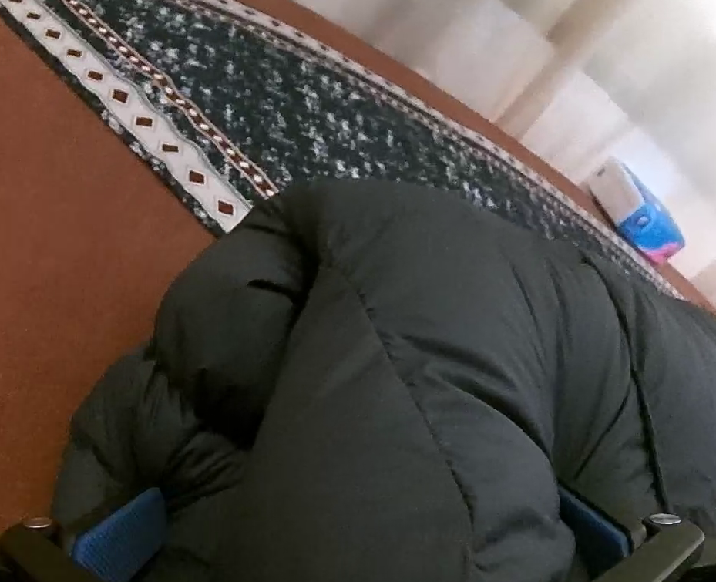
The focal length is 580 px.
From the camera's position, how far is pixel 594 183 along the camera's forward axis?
0.689m

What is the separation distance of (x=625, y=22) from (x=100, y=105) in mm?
529

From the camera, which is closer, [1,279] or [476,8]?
[1,279]

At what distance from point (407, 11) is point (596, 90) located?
236 millimetres

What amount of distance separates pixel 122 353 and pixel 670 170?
724 millimetres

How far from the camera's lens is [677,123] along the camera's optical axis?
0.618 metres

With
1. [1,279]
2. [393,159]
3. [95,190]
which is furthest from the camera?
[393,159]

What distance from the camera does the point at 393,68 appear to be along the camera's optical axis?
1.619ft

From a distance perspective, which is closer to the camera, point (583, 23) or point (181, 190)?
point (181, 190)

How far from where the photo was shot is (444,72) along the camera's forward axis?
0.563 meters

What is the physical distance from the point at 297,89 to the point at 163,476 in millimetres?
276

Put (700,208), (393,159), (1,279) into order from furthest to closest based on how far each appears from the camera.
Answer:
1. (700,208)
2. (393,159)
3. (1,279)

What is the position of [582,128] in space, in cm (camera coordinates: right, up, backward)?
(26.2, 19.6, -62.6)

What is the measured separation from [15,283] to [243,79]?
0.645ft

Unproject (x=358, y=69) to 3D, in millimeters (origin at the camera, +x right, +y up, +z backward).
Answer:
(1, 172, -423)

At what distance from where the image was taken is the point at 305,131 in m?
0.319

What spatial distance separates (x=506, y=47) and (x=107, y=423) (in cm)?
54.6

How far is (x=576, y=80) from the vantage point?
57.7cm

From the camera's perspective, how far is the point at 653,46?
537 millimetres

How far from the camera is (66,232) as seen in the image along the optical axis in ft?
0.612

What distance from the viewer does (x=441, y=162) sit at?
0.409m

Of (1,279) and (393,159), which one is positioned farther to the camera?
(393,159)

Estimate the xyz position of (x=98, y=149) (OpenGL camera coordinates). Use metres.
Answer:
(-0.107, 0.061, -0.218)
